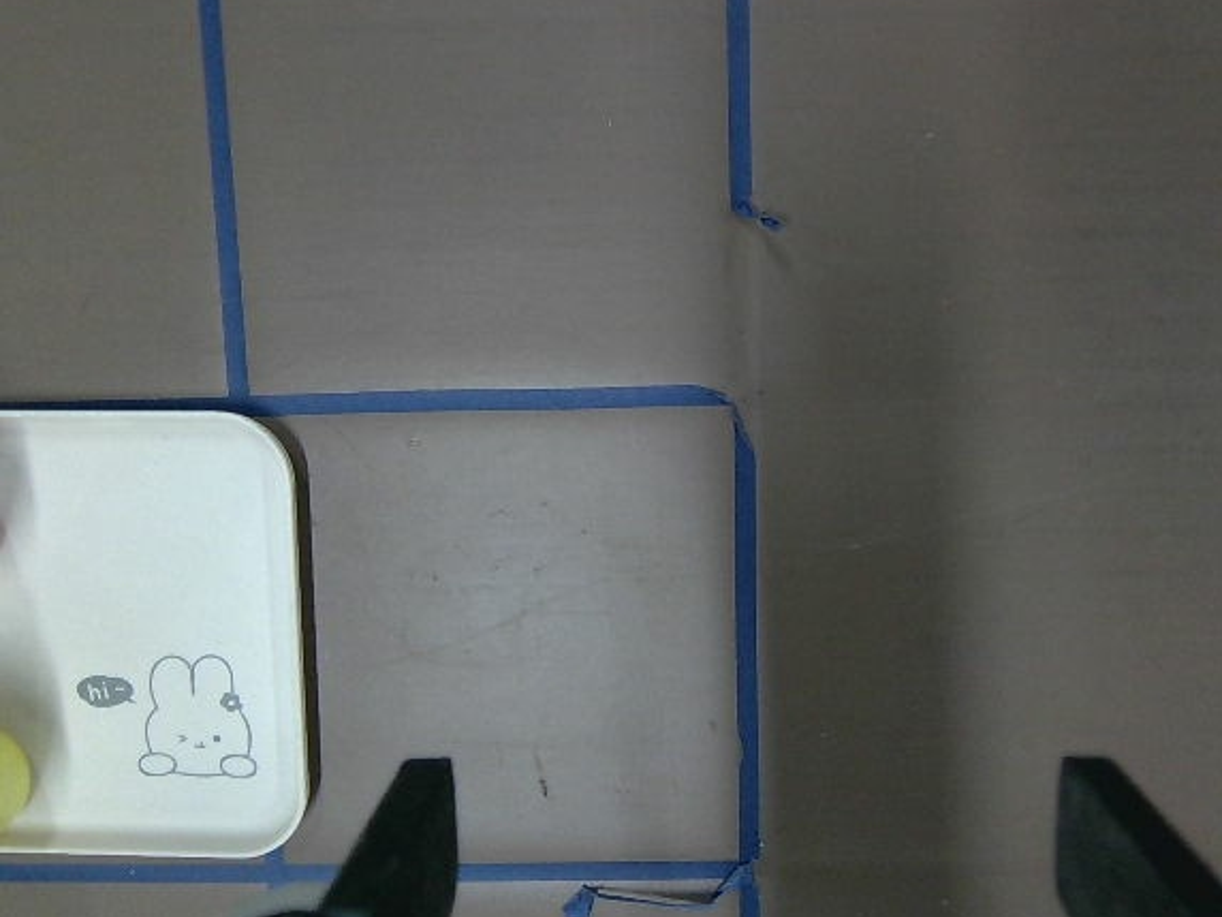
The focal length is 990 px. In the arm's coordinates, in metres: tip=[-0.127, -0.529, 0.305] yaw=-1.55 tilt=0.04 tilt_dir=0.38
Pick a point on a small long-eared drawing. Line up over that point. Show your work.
Small long-eared drawing: at (197, 725)
Where the gripper would land: (729, 491)
Offset right in the picture ≈ -0.265 m
Offset up in the picture ≈ -0.112 m
Picture right, in the arm's axes = (cos(yaw), sin(yaw)) = (cos(-1.55), sin(-1.55)) = (0.021, -1.000)
Picture up, in the arm's axes = (-sin(yaw), cos(yaw)) = (1.000, 0.021)
Move = offset right * picture right + offset up * picture up = -0.265 * (0.021, -1.000) + (-0.112) * (1.000, 0.021) = (-0.118, 0.263) m
Goal = tip + move = (-0.127, -0.529) + (-0.118, 0.263) = (-0.245, -0.266) m
Length of the move = sqrt((-0.118)^2 + 0.263^2) = 0.288 m
Lined up to begin with (within 0.02 m)? 0.288 >= 0.02, so no
